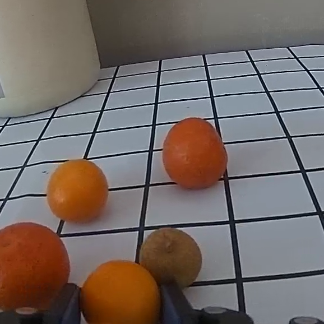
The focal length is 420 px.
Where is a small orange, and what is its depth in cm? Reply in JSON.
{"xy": [121, 301], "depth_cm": 12.9}
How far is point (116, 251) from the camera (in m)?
0.205
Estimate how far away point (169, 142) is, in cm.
22.5
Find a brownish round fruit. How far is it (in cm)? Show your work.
Position in the image: (171, 258)
Edge pixels: (140, 250), (201, 263)
Apparent span = √((201 − 140)² + (263 − 250)²) = 62 px
Physical span ≈ 2.6 cm
Distance from the camera = focal length × physical span / apparent span = 420 × 2.6 / 62 = 17.6 cm
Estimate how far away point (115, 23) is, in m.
0.441
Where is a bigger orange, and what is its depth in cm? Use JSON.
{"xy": [23, 266], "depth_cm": 16.4}
